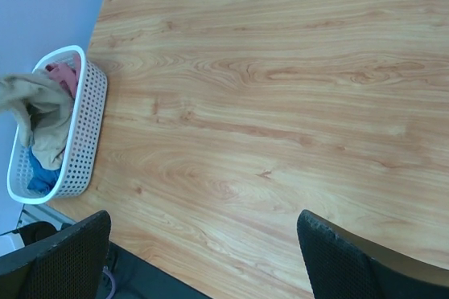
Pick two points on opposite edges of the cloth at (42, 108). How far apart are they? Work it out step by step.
Real size ≈ 12.9 cm
Endpoints: (18, 133), (63, 89)
Size in the image = √((63 - 18)² + (133 - 89)²) = 63 px
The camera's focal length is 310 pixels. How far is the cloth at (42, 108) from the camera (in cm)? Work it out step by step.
Distance = focal length · real size / size in the image = 310 · 12.9 / 63 = 63.5 cm
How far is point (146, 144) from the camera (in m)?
0.62
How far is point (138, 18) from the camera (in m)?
0.72
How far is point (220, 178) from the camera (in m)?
0.51
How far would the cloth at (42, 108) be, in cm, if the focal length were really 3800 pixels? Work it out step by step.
Distance = focal length · real size / size in the image = 3800 · 12.9 / 63 = 778.1 cm
